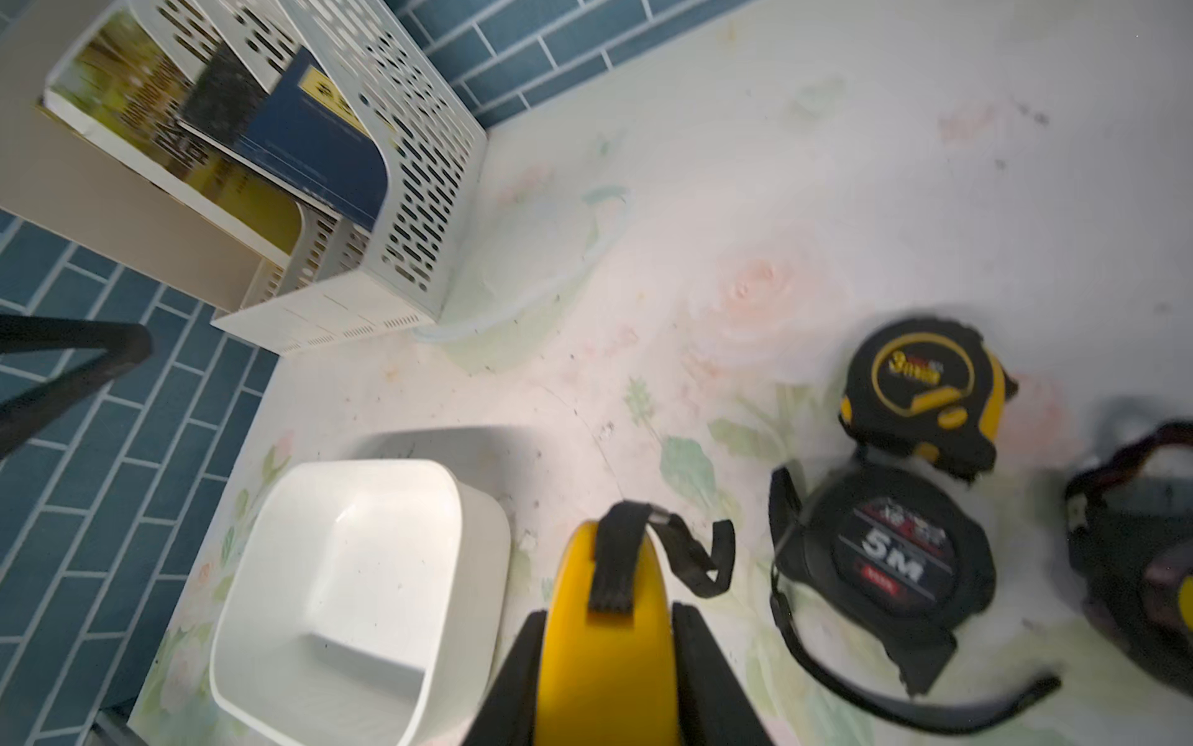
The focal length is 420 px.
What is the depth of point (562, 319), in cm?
37.1
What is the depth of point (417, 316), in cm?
45.0
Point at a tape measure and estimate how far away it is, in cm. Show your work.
Pixel: (929, 386)
Edges: (907, 455), (954, 321)
Span in pixels = sqrt((954 - 907)^2 + (455 - 321)^2) = 142 px
True span ≈ 6.3 cm
Depth = focal length * true span / span in pixels = 420 * 6.3 / 142 = 18.6 cm
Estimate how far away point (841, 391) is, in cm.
24.4
